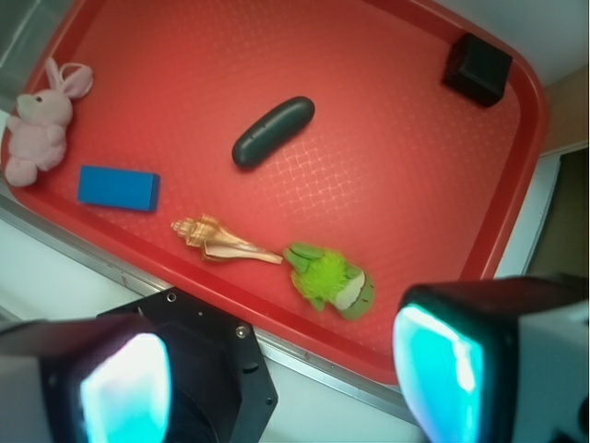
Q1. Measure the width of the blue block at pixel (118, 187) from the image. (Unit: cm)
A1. 2.9

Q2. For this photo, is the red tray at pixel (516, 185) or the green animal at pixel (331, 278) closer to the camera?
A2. green animal

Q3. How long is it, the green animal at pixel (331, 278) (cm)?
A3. 7.0

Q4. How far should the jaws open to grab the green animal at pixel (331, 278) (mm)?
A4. 39

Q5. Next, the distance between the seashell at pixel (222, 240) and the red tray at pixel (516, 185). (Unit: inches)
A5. 9.3

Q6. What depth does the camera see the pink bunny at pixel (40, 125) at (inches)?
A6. 8.6

